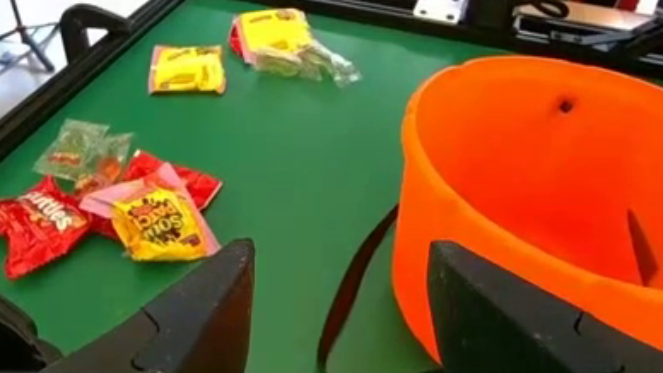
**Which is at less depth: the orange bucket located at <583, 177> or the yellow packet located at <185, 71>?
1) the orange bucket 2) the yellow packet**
1) the orange bucket

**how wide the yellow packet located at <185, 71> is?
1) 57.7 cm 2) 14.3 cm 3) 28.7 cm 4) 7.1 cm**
4) 7.1 cm

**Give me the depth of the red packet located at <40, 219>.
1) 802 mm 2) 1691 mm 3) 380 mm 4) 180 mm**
3) 380 mm

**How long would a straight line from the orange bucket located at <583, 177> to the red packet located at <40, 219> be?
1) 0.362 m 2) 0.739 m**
1) 0.362 m

